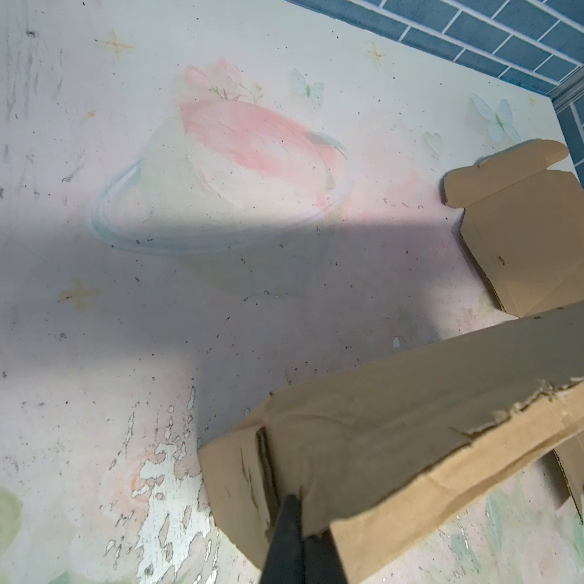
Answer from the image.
the cardboard at pixel (488, 422) lateral offset = right: 2.2 inches
EE vertical move in image to aim at the cardboard at pixel (488, 422) = up
